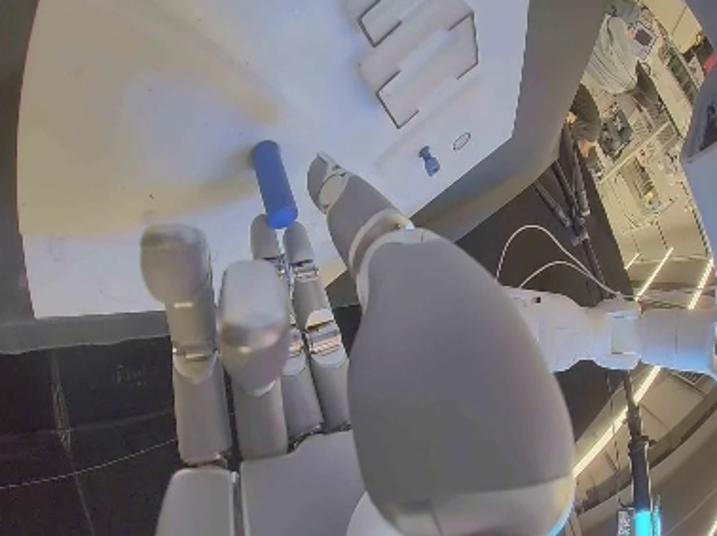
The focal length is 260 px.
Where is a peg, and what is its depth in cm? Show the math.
Pixel: (274, 182)
Edges: (262, 141), (285, 229)
Size in the image = sqrt((285 - 262)**2 + (229 - 141)**2) = 91 px
True size ~ 4.6 cm
Depth = focal length * true size / size in the image = 260 * 4.6 / 91 = 13.1 cm
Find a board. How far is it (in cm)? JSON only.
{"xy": [173, 108], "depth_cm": 8.8}
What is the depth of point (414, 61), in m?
0.124
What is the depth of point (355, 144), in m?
0.182
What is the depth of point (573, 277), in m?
0.612
